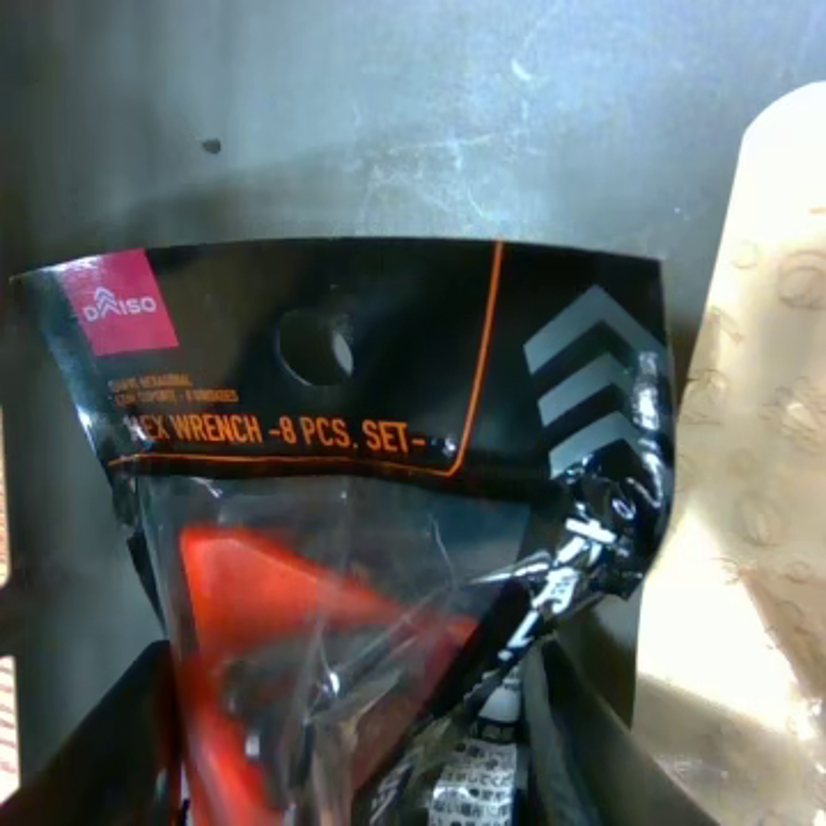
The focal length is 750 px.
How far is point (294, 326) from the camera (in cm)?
7.8
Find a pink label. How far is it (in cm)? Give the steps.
Location: (111, 285)
Opposite edges: (99, 257), (134, 349)
Apparent size = √((134 - 99)² + (349 - 257)²) = 98 px
Real size ≈ 1.1 cm
Distance from the camera = focal length · real size / apparent size = 750 · 1.1 / 98 = 8.4 cm
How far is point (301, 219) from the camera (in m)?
0.097
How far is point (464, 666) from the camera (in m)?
0.076
